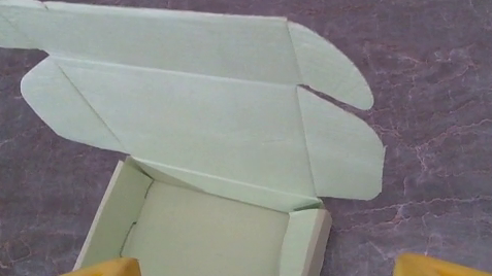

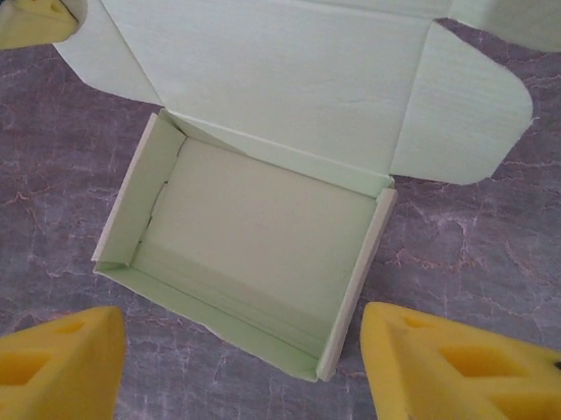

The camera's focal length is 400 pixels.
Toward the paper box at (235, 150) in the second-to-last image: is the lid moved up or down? Down
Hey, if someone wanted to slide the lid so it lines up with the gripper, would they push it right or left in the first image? Right
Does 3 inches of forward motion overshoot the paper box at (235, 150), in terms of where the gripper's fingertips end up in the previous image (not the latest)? No
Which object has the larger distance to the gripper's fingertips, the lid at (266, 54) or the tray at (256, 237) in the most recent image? The tray
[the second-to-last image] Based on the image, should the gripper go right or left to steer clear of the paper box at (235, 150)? Right
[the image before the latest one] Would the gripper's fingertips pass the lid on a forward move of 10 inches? Yes
